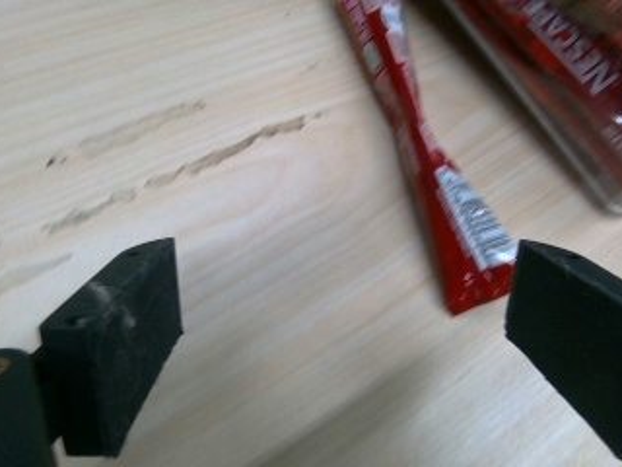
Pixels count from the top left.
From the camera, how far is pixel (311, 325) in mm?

about 123 mm

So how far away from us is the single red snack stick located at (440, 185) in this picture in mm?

about 131 mm

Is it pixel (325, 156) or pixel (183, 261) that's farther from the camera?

pixel (325, 156)

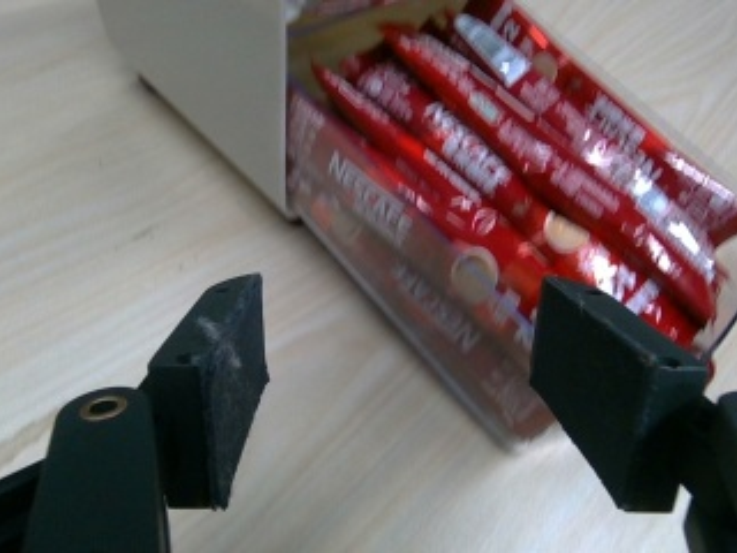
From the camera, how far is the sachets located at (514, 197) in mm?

about 163 mm

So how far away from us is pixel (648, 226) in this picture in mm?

about 158 mm

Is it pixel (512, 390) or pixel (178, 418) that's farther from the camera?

pixel (512, 390)

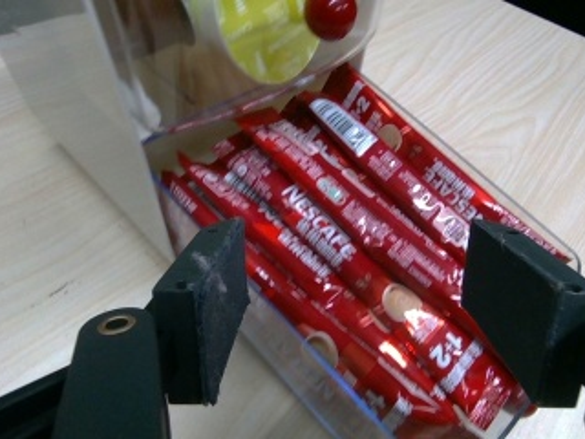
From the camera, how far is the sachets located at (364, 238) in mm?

about 152 mm

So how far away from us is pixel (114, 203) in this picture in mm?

about 248 mm

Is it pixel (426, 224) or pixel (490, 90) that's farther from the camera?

pixel (490, 90)

